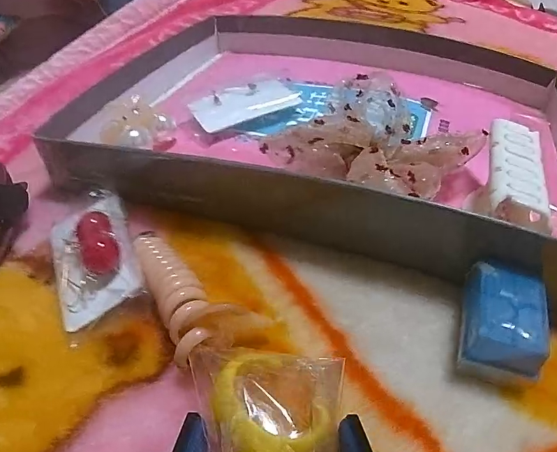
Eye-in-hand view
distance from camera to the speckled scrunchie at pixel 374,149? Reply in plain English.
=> 19.1 cm.
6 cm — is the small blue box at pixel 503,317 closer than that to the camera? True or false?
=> false
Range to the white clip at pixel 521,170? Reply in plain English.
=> Roughly 16.7 cm from the viewpoint.
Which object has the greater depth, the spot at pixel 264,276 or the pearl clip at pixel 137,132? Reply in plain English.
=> The pearl clip at pixel 137,132 is the farther one.
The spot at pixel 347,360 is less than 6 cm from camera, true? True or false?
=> false
